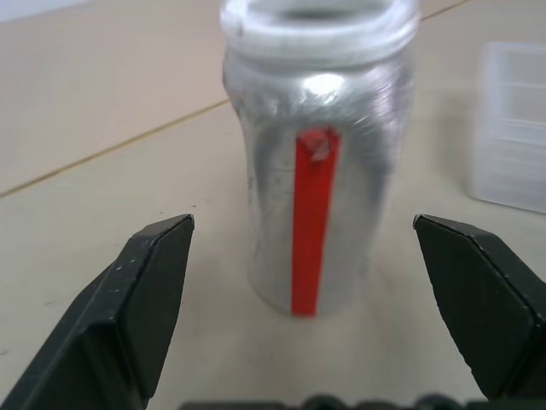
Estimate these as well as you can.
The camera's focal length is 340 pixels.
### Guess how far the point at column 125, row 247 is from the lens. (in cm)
Approximately 7.4 centimeters.

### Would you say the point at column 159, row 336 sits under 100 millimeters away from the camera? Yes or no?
Yes

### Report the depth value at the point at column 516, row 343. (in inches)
Around 2.4 inches.

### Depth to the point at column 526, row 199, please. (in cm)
Close to 15.9 centimeters.

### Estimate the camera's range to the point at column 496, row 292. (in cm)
It's roughly 6.7 centimeters from the lens.

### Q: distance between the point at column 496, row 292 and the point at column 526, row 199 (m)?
approx 0.121 meters

